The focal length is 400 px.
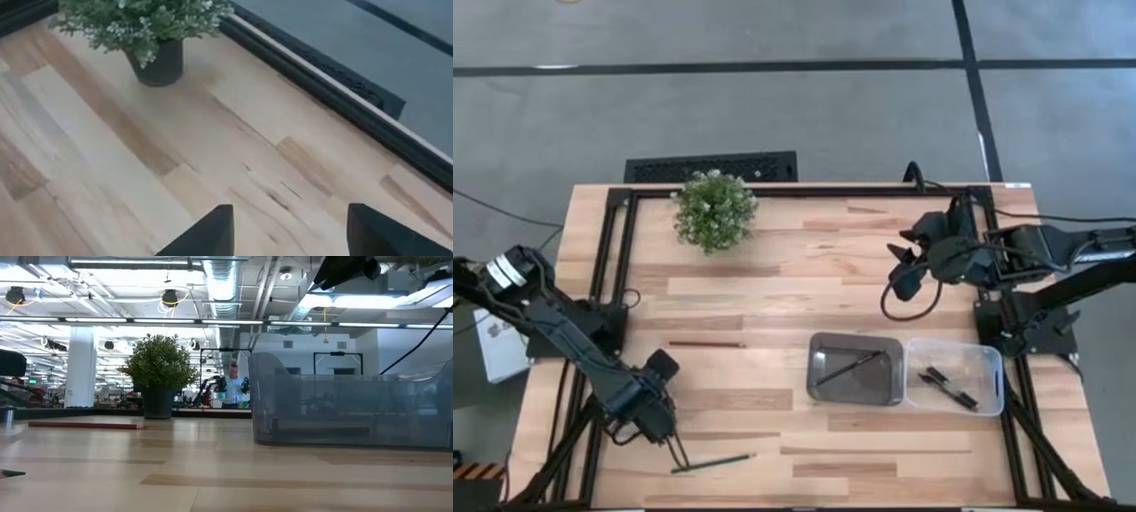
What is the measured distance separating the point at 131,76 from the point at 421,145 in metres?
0.39

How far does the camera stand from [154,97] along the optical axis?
53.8cm

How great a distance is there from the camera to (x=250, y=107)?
51.8 centimetres

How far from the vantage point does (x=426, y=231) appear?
15.56 inches

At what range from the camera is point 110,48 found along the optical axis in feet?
1.44

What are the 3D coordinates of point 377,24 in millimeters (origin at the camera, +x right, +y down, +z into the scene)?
(771, -521, 1993)

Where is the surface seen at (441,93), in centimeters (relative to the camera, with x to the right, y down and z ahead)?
(93.2, -14.9, 166.5)

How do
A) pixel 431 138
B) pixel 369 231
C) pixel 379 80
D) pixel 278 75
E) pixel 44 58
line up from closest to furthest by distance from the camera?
pixel 369 231 < pixel 278 75 < pixel 44 58 < pixel 431 138 < pixel 379 80

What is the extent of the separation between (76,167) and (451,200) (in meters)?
0.43

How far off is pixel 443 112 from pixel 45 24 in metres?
1.52

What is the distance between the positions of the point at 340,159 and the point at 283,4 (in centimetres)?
182.4

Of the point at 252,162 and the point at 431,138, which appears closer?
the point at 252,162

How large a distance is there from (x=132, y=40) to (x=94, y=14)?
4.4 cm

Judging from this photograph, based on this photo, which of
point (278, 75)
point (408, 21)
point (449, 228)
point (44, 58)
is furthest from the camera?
point (408, 21)

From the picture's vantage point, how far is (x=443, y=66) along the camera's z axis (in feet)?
5.81

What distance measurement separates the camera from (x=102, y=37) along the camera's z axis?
0.43m

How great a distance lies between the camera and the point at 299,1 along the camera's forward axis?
214.6cm

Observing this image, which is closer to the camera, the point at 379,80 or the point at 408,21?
the point at 379,80

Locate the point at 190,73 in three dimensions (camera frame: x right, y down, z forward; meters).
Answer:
(-0.050, -0.074, 0.564)

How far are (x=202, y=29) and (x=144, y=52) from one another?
0.07 metres

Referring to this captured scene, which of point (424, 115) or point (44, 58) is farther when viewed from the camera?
point (424, 115)

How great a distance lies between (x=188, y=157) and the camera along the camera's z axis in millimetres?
473

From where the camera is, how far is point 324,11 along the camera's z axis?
6.830 ft
